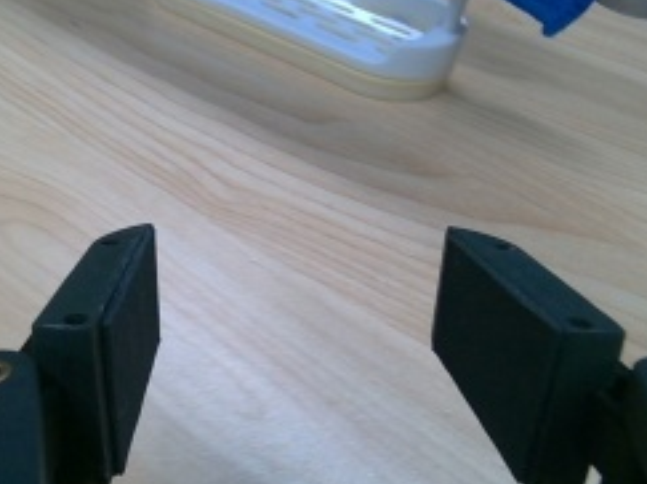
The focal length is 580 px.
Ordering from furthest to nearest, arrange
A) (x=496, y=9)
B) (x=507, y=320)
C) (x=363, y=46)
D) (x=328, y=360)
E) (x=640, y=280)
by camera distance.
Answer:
(x=496, y=9) > (x=363, y=46) > (x=640, y=280) > (x=328, y=360) > (x=507, y=320)

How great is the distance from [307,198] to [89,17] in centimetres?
15.8

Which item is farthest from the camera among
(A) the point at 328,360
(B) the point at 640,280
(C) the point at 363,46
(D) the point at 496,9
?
(D) the point at 496,9

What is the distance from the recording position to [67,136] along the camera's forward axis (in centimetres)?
20.8

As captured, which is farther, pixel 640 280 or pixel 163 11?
pixel 163 11

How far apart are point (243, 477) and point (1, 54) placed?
21.1 centimetres

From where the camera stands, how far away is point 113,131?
0.215 meters

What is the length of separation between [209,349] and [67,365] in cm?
9.0

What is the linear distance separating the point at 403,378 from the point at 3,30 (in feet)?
0.769

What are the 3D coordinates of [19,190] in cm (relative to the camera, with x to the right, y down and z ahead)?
(-10.3, -1.8, 18.5)

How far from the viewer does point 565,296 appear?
0.277 ft

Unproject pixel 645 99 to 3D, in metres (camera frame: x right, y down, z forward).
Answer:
(0.156, -0.070, 0.306)

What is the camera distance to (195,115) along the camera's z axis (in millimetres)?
232

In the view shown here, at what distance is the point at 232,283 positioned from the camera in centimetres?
17.5

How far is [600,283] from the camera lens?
0.208 m

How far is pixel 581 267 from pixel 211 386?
0.135 m

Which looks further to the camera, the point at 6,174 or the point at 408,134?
the point at 408,134

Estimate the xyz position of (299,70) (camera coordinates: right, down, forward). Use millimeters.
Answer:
(-12, -79, 268)

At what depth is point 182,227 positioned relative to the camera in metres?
0.187

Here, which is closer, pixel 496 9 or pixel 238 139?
pixel 238 139

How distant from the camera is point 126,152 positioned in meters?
0.208

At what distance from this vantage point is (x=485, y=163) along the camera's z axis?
243 mm

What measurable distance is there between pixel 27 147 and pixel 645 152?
25.7 cm
